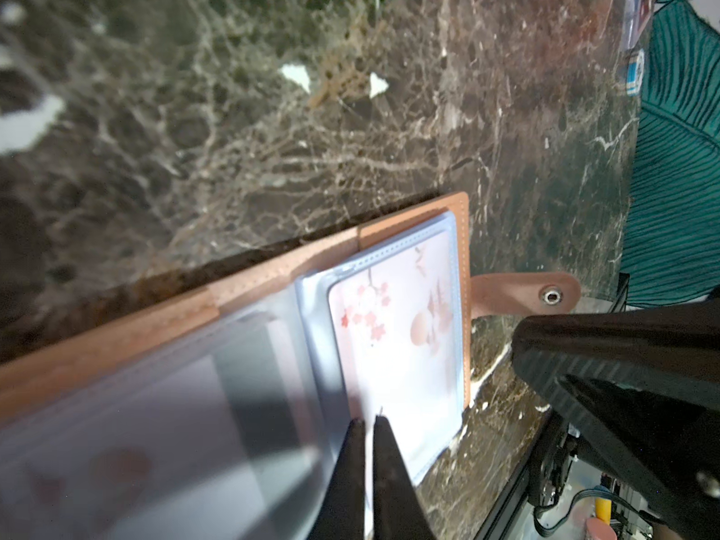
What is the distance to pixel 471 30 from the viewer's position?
11.8 centimetres

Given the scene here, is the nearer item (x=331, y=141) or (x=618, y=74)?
(x=331, y=141)

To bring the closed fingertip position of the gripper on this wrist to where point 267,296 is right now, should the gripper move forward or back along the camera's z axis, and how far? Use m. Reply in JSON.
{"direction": "back", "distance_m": 0.020}

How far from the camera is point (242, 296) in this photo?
72mm

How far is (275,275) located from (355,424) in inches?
1.84

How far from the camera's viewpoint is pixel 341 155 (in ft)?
0.288

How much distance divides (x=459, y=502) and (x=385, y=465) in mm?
147

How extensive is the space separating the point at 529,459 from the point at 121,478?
303 millimetres

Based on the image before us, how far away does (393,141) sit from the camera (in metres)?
0.101

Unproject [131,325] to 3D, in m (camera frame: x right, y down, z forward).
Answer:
(-0.044, 0.010, 0.059)

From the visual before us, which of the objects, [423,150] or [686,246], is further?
[686,246]

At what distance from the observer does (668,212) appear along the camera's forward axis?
0.434m

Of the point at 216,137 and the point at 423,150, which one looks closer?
the point at 216,137

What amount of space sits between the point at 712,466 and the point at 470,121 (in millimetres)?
138

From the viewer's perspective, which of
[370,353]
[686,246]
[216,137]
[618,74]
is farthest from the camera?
[686,246]

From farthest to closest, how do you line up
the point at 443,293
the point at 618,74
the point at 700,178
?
the point at 700,178, the point at 618,74, the point at 443,293

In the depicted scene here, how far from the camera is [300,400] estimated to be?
8.2 cm

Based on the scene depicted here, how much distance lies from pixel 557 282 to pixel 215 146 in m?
0.131

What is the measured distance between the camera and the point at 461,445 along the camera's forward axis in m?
0.171

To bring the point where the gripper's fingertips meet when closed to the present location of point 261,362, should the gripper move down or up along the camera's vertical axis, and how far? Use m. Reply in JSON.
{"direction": "up", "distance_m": 0.028}

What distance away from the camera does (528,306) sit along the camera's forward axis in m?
0.131

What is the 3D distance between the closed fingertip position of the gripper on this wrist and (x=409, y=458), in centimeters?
3.2

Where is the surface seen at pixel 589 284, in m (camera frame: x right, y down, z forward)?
(0.248, 0.015, 0.322)

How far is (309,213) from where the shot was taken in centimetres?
8.4

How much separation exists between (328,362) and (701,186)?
587 millimetres

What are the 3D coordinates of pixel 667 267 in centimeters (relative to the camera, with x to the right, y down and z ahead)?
(47.4, -0.4, 45.5)

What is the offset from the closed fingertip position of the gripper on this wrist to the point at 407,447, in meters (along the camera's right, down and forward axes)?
(0.017, 0.014, 0.019)
